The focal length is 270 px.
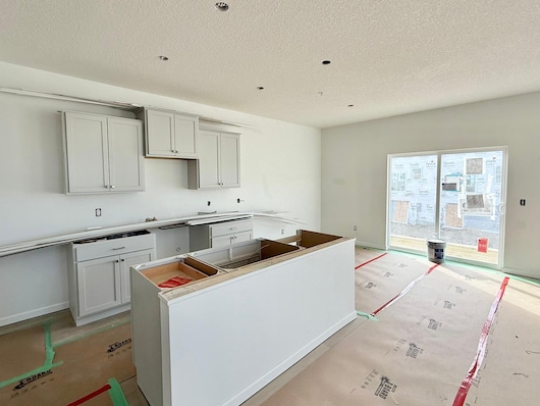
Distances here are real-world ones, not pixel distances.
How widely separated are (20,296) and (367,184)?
6016 mm

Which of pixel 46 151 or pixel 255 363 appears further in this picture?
pixel 46 151

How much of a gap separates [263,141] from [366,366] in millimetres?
4097

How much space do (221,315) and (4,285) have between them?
2.75 m

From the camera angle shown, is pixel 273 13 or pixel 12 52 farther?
pixel 12 52

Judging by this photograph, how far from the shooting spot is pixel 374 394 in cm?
210

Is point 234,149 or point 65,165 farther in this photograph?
point 234,149

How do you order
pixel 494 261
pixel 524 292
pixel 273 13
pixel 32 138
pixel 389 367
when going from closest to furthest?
1. pixel 273 13
2. pixel 389 367
3. pixel 32 138
4. pixel 524 292
5. pixel 494 261

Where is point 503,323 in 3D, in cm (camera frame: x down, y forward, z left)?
(128, 310, -248)

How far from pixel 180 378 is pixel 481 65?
13.4 feet

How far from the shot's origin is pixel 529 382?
2266 millimetres

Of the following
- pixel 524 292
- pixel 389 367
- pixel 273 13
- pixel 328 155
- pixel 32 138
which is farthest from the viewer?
pixel 328 155

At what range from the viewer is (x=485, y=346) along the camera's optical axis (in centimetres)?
272

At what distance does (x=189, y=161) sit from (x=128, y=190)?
1082mm

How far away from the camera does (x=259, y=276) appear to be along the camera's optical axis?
2021mm

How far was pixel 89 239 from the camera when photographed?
3.06 meters

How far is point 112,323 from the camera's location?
2968 millimetres

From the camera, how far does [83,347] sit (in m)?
2.54

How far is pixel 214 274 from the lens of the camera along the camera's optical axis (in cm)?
197

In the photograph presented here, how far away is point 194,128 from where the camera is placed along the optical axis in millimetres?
3848

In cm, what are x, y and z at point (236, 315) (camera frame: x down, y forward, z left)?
(77, 189, 23)

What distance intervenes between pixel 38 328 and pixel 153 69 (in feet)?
10.0

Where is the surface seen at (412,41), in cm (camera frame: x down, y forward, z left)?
(-145, 246, -126)
